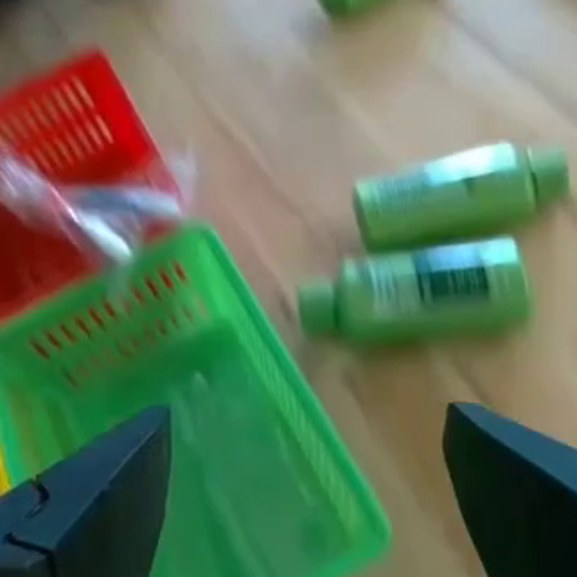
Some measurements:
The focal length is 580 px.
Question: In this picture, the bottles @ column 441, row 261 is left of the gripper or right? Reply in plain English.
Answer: In the photo, the bottles @ column 441, row 261 is found to the right of the gripper.

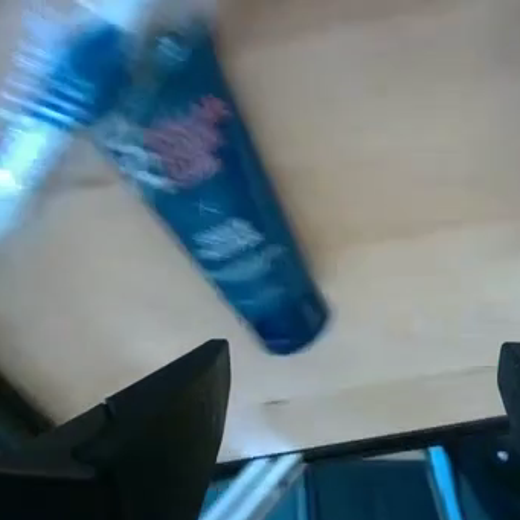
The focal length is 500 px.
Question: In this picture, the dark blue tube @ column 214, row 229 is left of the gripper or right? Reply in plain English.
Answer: In the photo, the dark blue tube @ column 214, row 229 is found to the left of the gripper.

